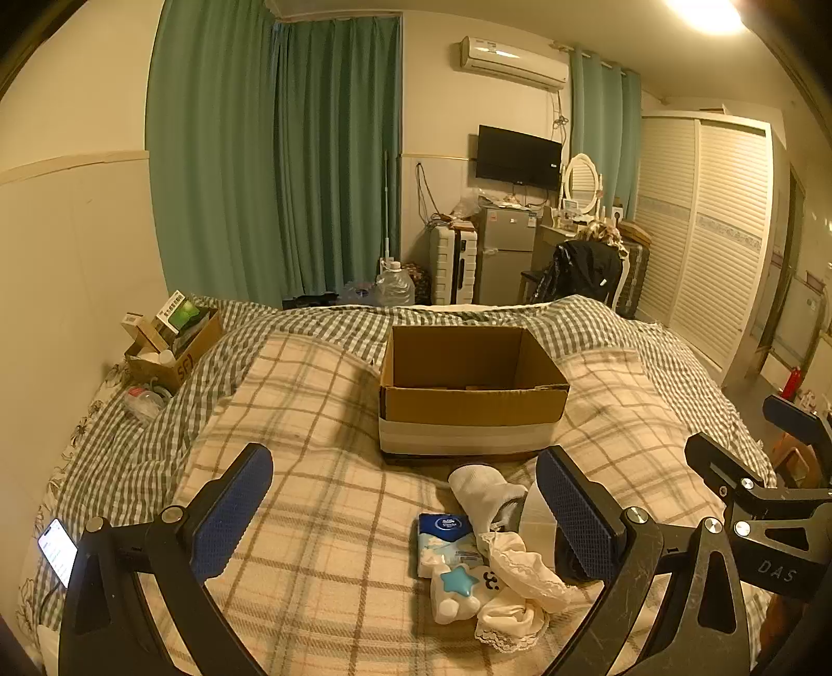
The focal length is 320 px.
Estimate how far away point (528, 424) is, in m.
0.348
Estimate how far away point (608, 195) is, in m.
2.166
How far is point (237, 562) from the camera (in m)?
0.187
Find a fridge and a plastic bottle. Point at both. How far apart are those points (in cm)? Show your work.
Fridge: at (504, 231), depth ≈ 201.6 cm
Plastic bottle: at (394, 287), depth ≈ 189.6 cm
Gap across the image ≈ 87.2 cm
Depth gap = 201.6 − 189.6 = 12.0 cm
Total distance = √(gap across the image² + depth gap²) = √(87.2² + 12.0²) = 88.0 cm
